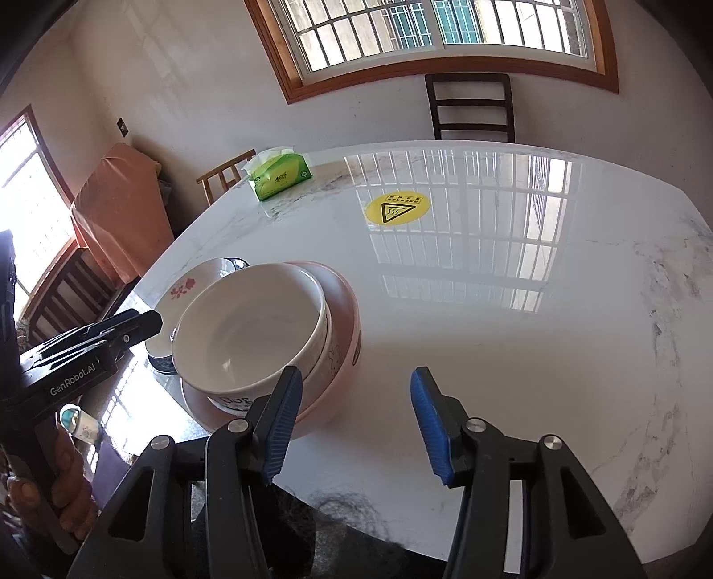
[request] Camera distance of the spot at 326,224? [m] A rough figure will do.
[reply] Approx. 0.41 meters.
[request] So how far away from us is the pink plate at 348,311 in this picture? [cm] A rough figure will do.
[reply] Approx. 18 centimeters.
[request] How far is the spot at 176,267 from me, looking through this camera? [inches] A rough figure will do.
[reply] Approx. 20 inches.
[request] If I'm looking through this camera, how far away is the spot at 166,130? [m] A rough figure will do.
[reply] Approx. 1.37 meters.
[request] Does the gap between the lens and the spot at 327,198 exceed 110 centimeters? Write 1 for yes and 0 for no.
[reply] 0
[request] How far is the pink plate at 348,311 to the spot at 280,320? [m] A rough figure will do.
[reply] Approx. 0.06 meters.
